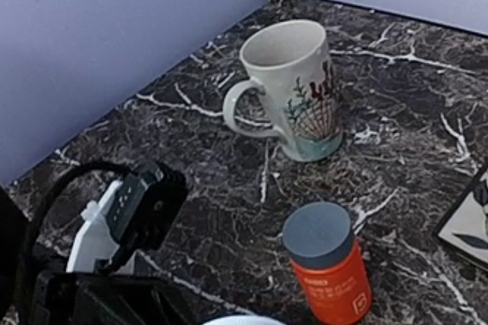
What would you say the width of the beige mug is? ~11.5 cm
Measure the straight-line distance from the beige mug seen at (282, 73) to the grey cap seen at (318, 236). ~18.9 cm
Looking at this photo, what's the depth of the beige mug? ~48.6 cm
